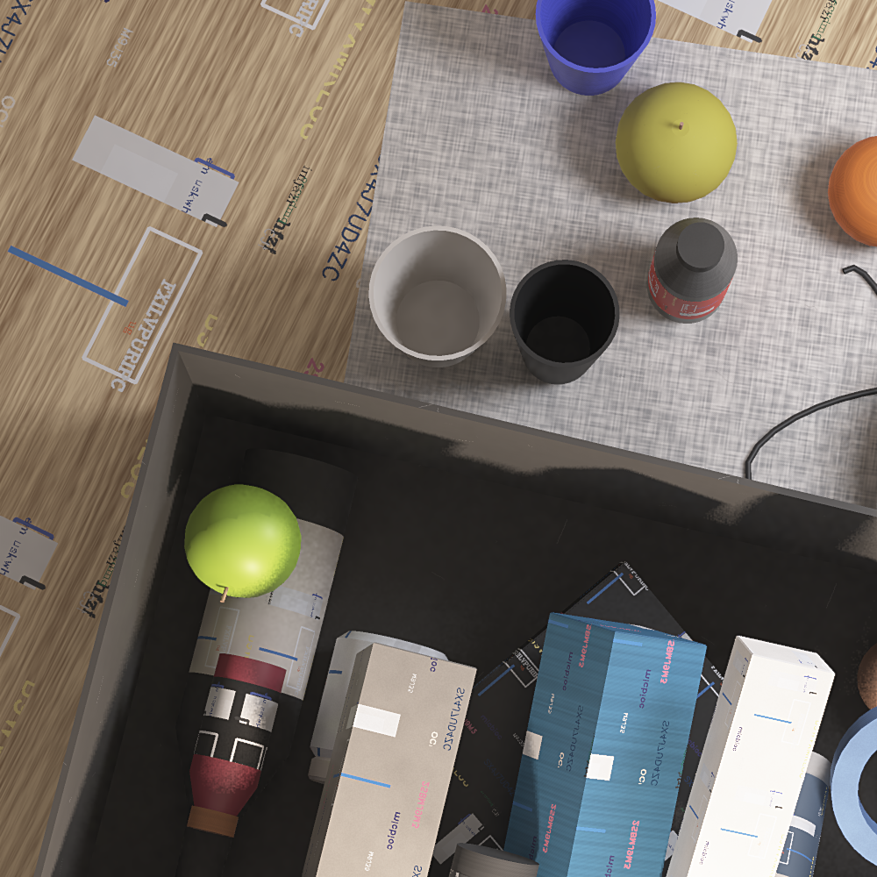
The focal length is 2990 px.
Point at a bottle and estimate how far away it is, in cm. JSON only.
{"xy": [232, 741], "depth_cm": 185.4}
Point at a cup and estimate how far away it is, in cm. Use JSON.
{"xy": [594, 39], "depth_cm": 205.2}
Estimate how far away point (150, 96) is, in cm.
205.0
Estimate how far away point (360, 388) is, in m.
1.792
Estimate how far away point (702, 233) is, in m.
1.913
